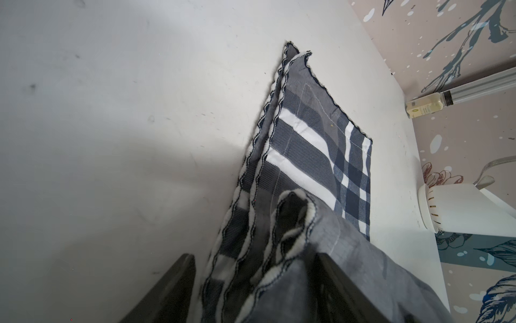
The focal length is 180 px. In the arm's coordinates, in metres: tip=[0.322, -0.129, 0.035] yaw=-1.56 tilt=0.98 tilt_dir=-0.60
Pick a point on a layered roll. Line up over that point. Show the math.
Layered roll: pixel (251, 224)
Where the gripper would land: (255, 260)
Offset right in the image: about 0.013 m (measured in the arm's xy plane; from this camera angle, the point appears left of the landing spot)
Offset up in the image: about 0.016 m
Image right, in the arm's axes = (cos(yaw), sin(yaw)) = (cos(-1.56), sin(-1.56)) = (0.011, -1.000)
Image up, in the arm's axes = (-sin(yaw), cos(yaw)) = (1.000, 0.011)
Move = offset right * image right + offset up * image up = 0.013 * (0.011, -1.000) + 0.016 * (1.000, 0.011) = (0.016, -0.013) m
Target = tip + move = (0.322, -0.129) + (0.016, -0.013) = (0.338, -0.142) m
Distance to move = sqrt(0.016^2 + (-0.013)^2) = 0.021 m
Lined up before the move (within 0.02 m)? 0.021 >= 0.02, so no
